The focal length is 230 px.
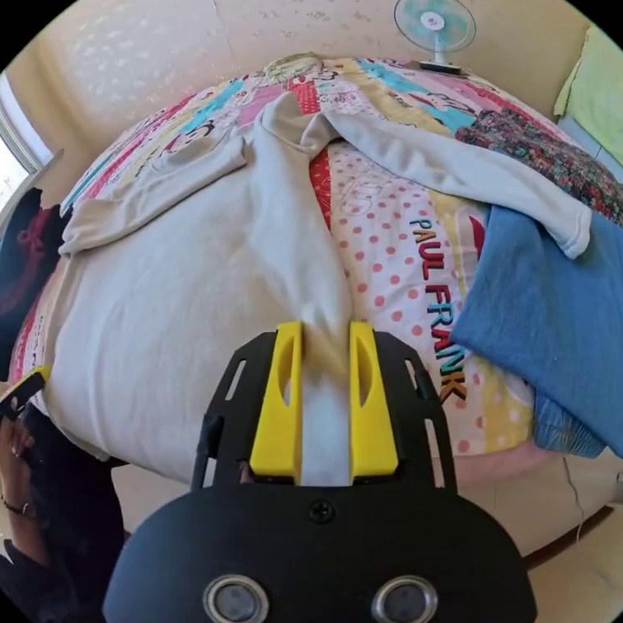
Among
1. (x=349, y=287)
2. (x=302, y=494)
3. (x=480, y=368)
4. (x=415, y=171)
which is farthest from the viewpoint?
(x=415, y=171)

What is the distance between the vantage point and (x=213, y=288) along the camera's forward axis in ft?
0.679

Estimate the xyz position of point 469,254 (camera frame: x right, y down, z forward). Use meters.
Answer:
(0.151, -0.059, 0.189)

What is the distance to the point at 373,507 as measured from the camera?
0.131 ft

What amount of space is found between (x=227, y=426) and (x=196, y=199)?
33.9cm

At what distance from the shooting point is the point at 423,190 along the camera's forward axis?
0.791ft

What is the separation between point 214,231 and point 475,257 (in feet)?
0.911

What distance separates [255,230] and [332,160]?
0.167 meters

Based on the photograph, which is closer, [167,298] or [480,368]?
[480,368]

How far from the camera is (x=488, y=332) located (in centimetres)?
13.4

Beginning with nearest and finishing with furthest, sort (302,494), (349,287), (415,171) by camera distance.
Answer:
1. (302,494)
2. (349,287)
3. (415,171)

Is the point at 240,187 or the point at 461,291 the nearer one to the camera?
the point at 461,291

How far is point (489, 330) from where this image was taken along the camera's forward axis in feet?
0.441

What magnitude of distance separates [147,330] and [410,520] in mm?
251

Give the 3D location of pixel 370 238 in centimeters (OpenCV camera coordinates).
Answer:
(5.6, -7.0, 21.2)

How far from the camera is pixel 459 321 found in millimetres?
146

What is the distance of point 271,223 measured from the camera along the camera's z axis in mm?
230

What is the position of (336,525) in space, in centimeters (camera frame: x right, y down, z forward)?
(0.5, 4.7, 3.7)

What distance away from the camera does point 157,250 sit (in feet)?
0.849

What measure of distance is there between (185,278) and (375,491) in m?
0.242

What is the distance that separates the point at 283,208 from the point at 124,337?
0.718ft

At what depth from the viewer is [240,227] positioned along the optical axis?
24.2cm

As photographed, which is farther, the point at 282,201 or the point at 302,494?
the point at 282,201
